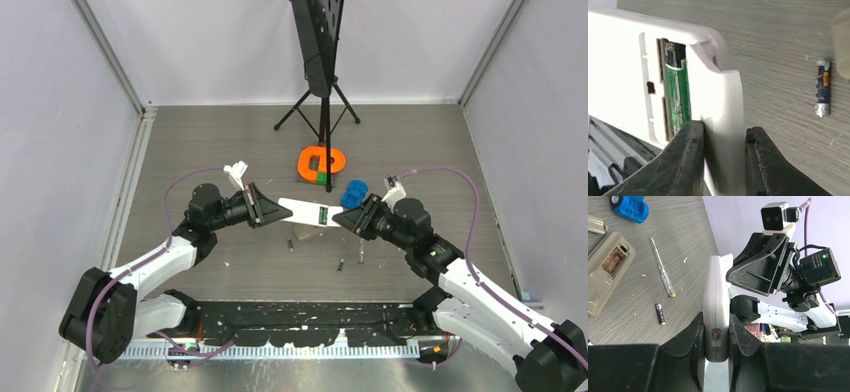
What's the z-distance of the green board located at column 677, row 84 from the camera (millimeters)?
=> 164 mm
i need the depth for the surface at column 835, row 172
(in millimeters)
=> 324 mm
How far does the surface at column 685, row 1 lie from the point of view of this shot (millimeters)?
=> 528 mm
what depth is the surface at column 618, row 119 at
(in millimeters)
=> 197 mm
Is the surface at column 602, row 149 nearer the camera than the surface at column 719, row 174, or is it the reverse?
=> The surface at column 719, row 174
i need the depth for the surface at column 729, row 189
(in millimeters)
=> 142 mm
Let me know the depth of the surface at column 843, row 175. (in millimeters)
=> 316 mm
